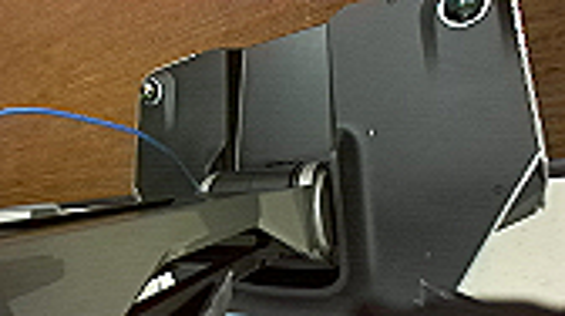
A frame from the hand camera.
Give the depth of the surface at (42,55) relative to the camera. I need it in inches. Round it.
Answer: 47 in
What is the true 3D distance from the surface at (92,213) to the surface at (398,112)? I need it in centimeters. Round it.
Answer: 36 cm
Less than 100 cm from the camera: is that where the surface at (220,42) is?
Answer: Yes
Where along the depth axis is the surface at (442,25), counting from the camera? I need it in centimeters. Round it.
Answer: 39 cm
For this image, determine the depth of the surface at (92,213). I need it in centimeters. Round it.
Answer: 19 cm
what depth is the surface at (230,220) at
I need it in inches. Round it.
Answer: 9 in
